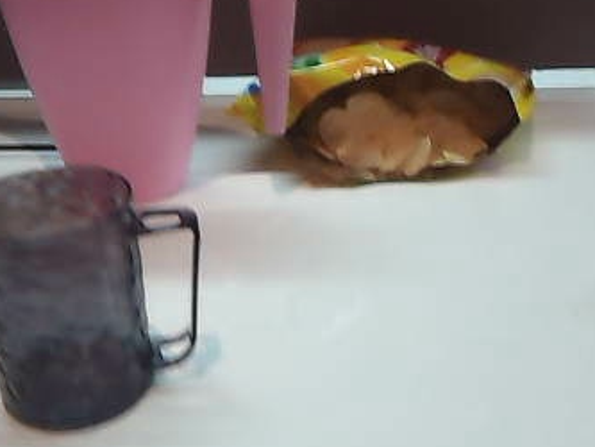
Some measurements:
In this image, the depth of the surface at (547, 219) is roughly 532 millimeters.
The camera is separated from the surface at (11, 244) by 312 millimeters.
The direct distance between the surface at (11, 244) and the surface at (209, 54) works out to 472 millimeters.
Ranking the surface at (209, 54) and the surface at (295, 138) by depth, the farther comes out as the surface at (209, 54).
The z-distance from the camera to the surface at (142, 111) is 528 millimeters.
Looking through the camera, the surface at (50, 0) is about 489 millimeters away.
